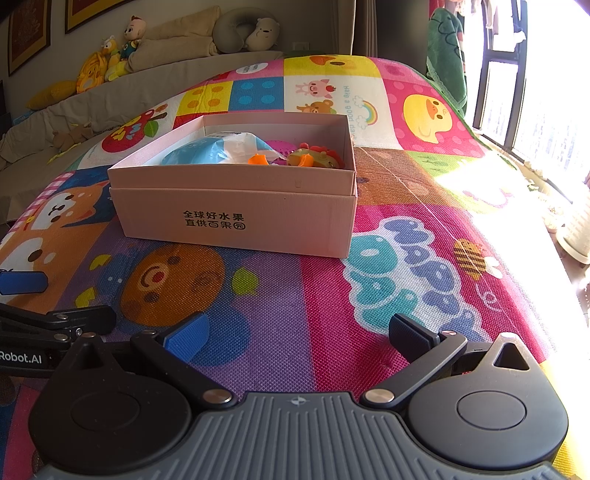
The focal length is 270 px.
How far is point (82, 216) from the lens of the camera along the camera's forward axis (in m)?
0.256

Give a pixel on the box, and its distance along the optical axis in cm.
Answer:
(236, 206), 18.0 cm

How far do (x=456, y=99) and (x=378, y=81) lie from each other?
101.6 cm

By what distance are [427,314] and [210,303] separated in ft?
0.454

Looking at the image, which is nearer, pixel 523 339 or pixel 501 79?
pixel 523 339

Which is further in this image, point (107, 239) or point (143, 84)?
point (143, 84)

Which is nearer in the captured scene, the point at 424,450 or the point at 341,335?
the point at 424,450

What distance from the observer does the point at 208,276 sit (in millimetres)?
185

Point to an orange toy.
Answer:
(305, 160)

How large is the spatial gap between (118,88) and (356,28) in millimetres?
1146

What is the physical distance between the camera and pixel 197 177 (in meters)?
0.173

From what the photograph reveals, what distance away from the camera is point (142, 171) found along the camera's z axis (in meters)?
0.176

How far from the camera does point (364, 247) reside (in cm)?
21.1

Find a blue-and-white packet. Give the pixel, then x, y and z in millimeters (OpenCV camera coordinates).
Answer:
(207, 151), at (-83, -88, 228)

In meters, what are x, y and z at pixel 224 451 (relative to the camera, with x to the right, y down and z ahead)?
(-0.014, 0.037, 0.039)

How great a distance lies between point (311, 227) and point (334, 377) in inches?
3.82

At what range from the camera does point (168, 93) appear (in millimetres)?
1011

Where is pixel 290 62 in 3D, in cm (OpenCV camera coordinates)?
(-1.8, -39.8, 49.0)

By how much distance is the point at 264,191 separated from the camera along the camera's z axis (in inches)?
6.70

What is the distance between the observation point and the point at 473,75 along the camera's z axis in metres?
2.159
